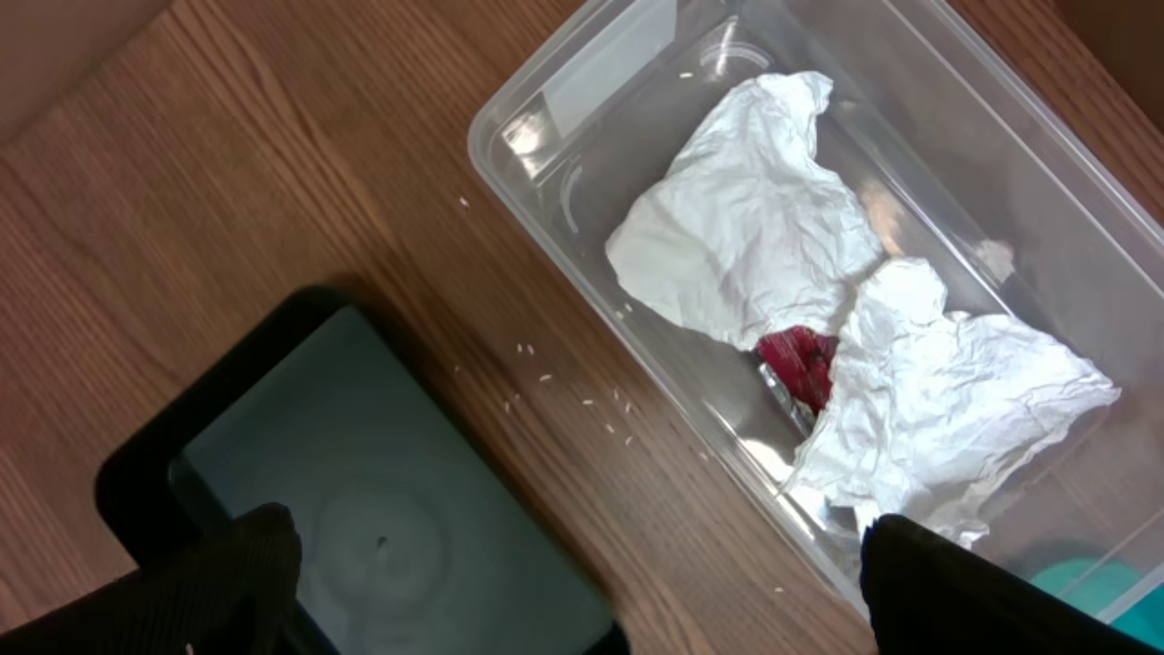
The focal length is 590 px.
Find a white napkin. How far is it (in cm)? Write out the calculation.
Position in the image: (746, 251)
Edges: (684, 149), (852, 288)
Span in the image = √((852 - 684)² + (288 - 149)²) = 218 px
Physical span ≈ 11.4 cm
Distance from the camera = focal length · physical span / span in the image = 590 · 11.4 / 218 = 30.9 cm
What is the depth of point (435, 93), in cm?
35.6
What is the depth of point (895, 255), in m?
0.33
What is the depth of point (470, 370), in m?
0.35
